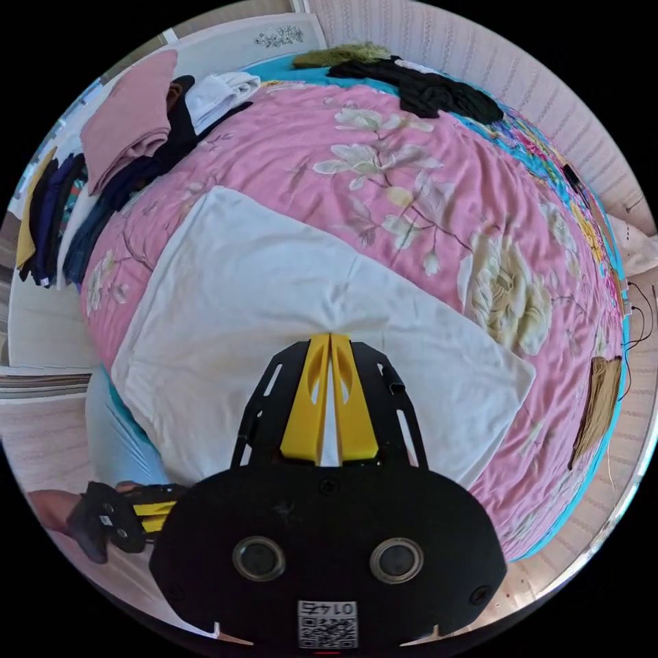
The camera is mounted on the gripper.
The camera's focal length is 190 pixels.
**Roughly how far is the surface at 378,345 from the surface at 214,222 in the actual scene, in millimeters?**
226 mm

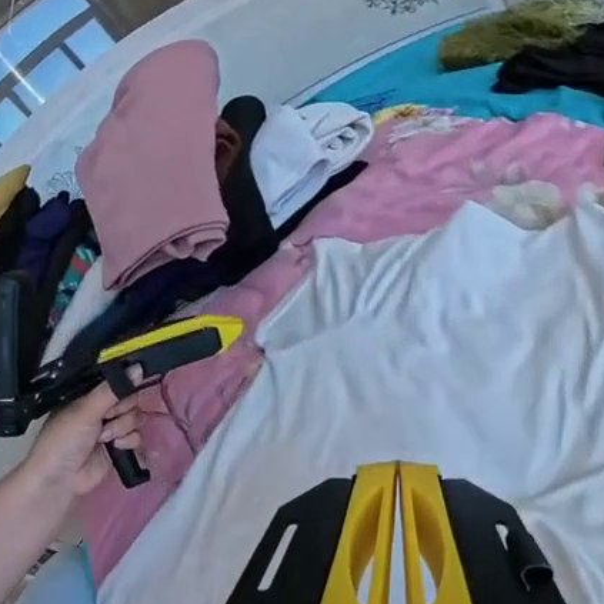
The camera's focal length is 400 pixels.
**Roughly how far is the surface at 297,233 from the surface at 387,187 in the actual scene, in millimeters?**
130 mm

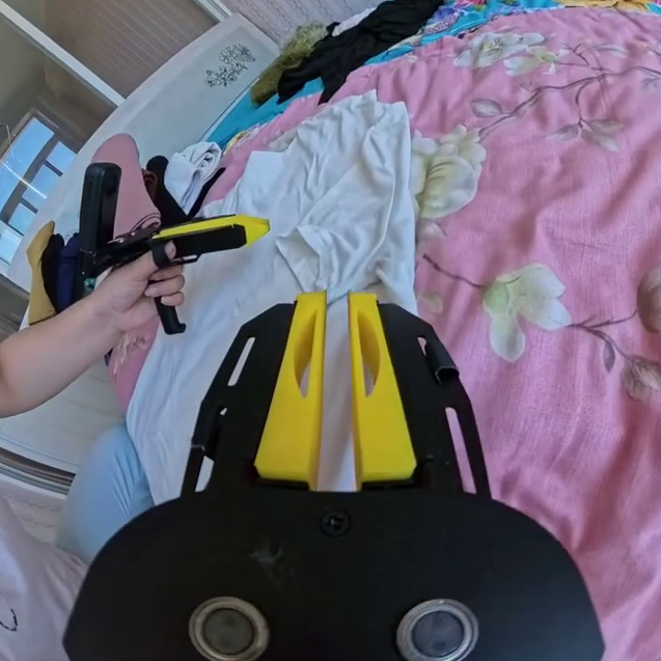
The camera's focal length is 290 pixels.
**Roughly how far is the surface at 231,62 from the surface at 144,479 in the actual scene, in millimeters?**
1843 mm

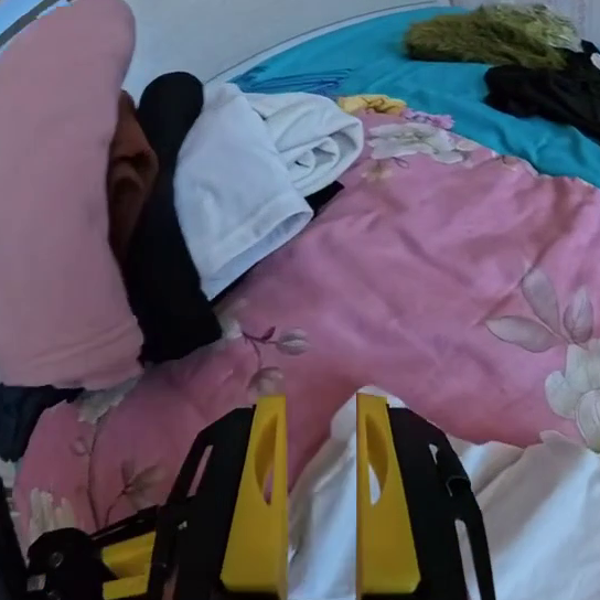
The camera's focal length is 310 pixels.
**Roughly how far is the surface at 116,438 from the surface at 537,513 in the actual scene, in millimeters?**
360 mm

